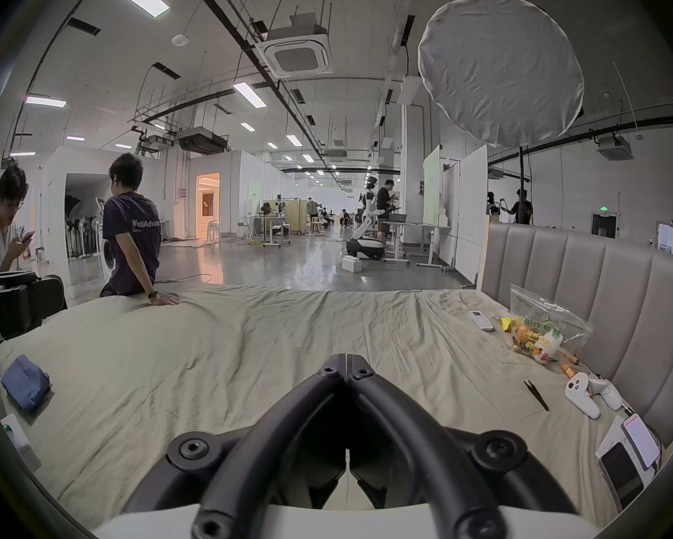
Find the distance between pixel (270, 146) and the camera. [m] 6.93
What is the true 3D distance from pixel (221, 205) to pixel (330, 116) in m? 4.70
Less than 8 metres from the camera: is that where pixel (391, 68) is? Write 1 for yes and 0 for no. 1
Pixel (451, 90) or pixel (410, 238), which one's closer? pixel (451, 90)
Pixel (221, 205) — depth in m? 6.55
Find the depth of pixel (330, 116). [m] 6.36
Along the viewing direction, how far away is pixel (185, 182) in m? 6.21
